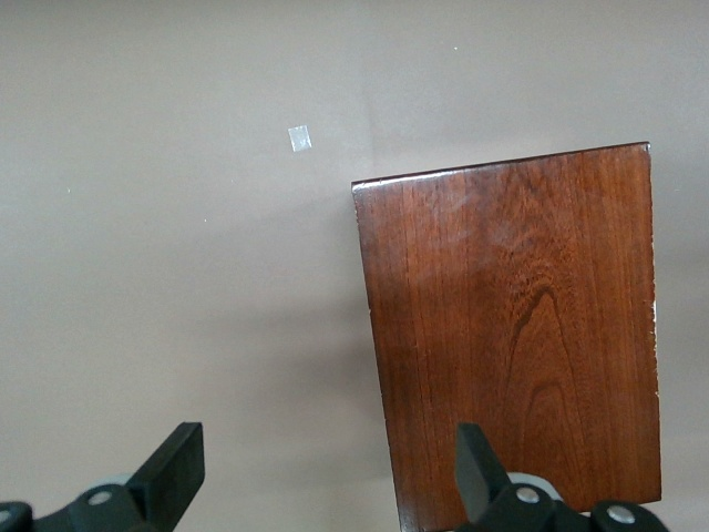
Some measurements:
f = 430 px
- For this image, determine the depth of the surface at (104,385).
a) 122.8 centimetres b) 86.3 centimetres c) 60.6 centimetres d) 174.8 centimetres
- c) 60.6 centimetres
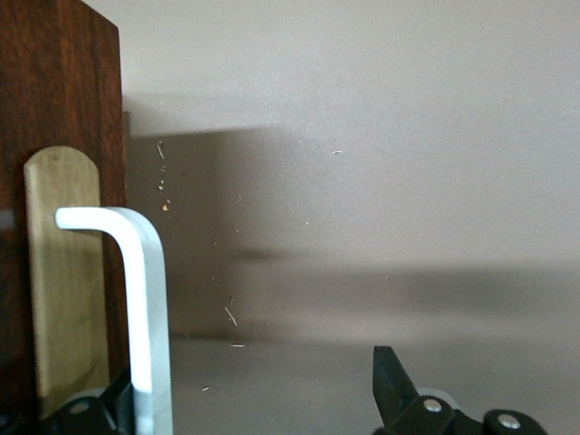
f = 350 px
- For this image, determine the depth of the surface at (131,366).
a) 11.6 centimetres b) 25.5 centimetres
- a) 11.6 centimetres
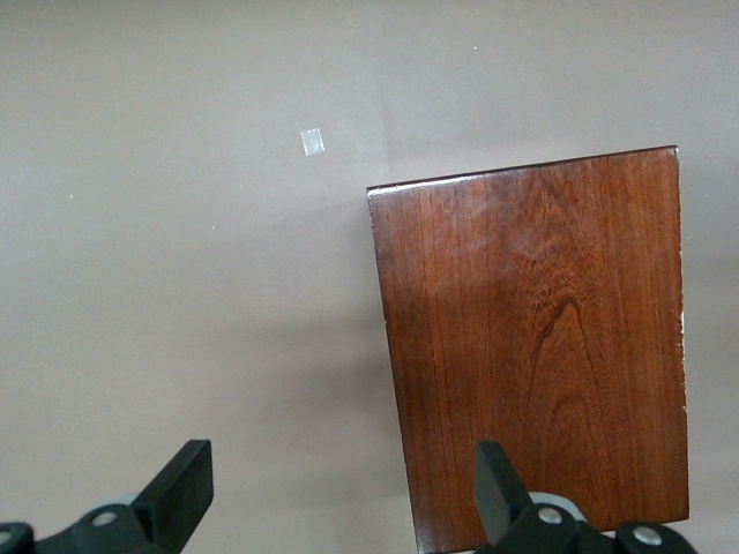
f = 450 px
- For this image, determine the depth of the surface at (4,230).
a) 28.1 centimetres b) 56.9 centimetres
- b) 56.9 centimetres
